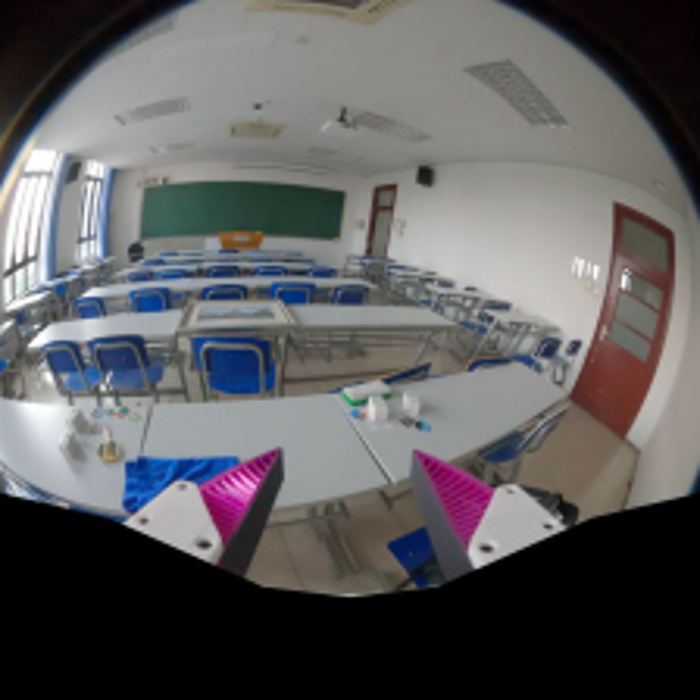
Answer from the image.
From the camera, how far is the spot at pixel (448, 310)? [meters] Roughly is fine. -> About 4.6 m
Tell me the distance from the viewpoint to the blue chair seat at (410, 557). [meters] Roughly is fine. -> About 0.7 m
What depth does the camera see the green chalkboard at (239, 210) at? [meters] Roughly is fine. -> About 5.9 m
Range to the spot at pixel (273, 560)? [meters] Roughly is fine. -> About 0.9 m
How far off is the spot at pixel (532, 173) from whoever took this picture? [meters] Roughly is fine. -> About 2.8 m
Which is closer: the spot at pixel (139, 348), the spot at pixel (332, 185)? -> The spot at pixel (139, 348)
